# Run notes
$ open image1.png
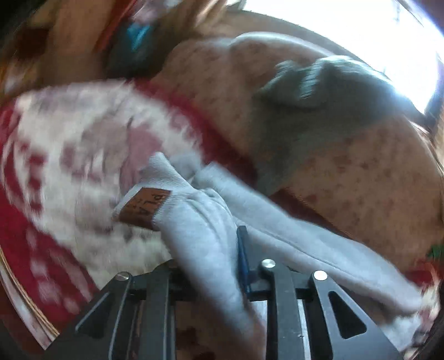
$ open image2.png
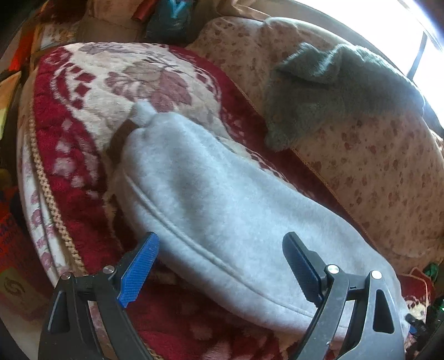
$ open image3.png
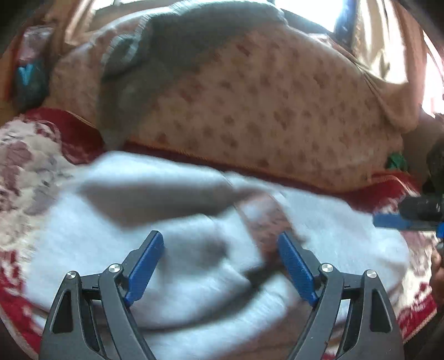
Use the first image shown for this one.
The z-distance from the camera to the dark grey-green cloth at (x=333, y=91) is 35 cm.
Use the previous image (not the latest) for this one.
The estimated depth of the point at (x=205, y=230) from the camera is 13 cm.
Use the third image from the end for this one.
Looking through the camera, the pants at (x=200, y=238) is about 9 cm away.
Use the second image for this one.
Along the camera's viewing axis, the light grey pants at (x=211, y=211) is 13 cm out.
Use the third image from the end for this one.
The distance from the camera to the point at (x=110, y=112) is 23 cm.
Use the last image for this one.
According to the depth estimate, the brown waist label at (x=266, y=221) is 14 cm from the camera.
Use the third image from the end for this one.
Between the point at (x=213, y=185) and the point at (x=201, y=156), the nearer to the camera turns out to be the point at (x=213, y=185).
